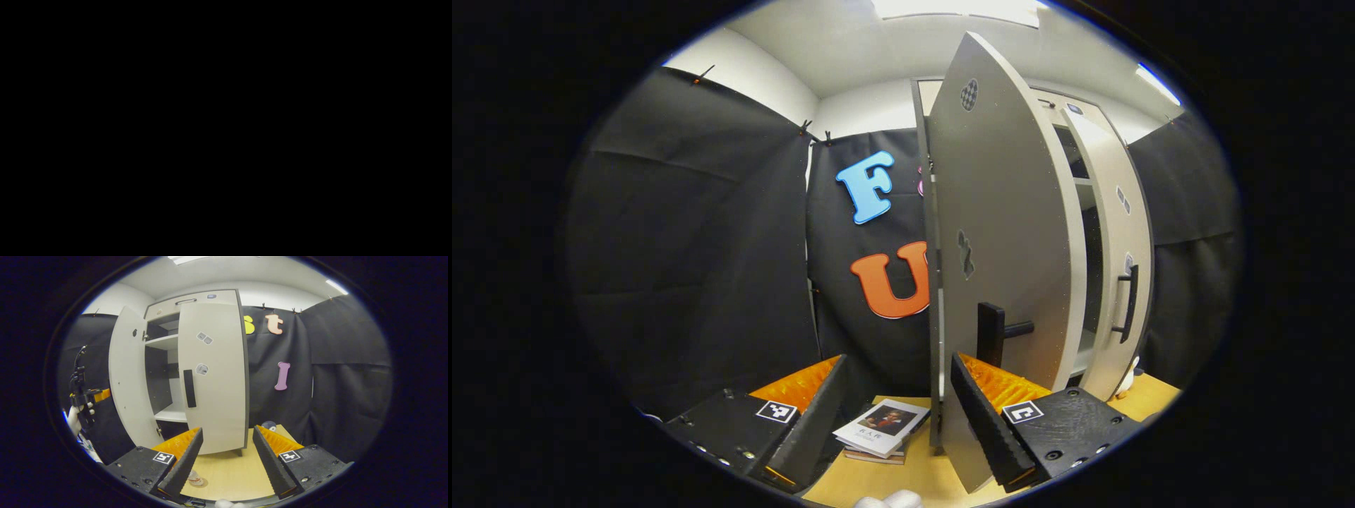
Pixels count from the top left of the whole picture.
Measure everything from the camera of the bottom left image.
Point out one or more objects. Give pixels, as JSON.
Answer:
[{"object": "round coaster", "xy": [200, 482]}, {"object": "wooden table", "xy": [231, 472]}]

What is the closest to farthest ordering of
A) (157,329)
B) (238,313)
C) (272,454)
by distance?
(272,454), (238,313), (157,329)

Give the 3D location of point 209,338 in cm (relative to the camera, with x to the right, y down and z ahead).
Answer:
(-6.1, -20.5, 40.6)

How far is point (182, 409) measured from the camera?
26.99 inches

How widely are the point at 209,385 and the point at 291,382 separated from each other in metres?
0.94

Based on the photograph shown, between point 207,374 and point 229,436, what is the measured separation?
36.5 cm

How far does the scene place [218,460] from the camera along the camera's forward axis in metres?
0.54

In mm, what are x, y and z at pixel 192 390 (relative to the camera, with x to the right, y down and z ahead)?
(-121, 25, 408)

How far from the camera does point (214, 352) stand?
1.383 ft

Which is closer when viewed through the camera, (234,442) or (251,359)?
(234,442)

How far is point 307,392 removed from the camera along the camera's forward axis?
989mm

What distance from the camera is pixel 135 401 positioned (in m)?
0.37

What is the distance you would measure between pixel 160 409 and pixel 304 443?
1.74 metres

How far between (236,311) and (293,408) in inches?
46.45

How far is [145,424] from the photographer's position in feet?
1.41

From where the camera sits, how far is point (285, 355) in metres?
0.96

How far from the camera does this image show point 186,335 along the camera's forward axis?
1.256 ft

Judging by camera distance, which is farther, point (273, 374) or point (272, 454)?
point (273, 374)
